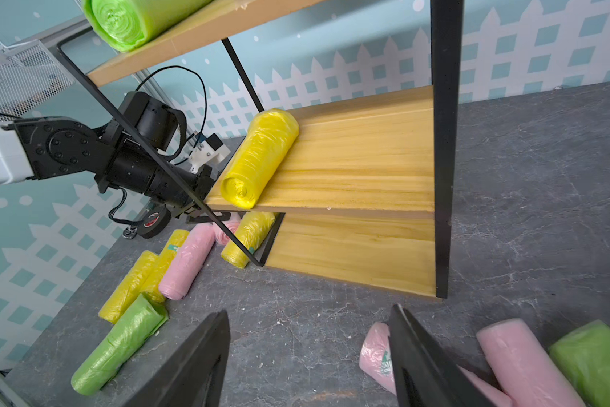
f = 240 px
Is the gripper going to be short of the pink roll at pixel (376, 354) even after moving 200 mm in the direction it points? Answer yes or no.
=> No
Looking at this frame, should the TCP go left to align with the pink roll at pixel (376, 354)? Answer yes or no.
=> No
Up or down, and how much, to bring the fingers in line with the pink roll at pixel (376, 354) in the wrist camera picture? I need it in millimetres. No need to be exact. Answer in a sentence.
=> Shift 180 mm down to line up.
